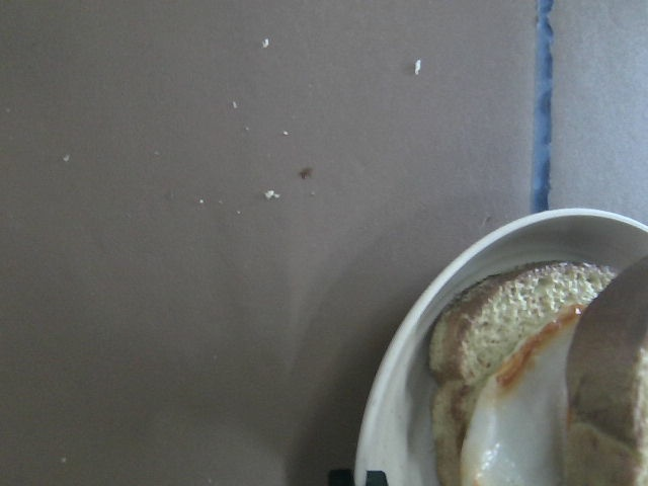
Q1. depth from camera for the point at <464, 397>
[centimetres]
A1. 16.7 cm

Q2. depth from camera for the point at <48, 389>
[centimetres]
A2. 15.1 cm

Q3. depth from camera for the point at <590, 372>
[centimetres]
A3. 13.9 cm

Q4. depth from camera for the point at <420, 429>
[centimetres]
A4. 18.0 cm

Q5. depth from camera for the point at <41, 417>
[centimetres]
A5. 15.0 cm

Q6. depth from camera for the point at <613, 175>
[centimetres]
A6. 23.4 cm

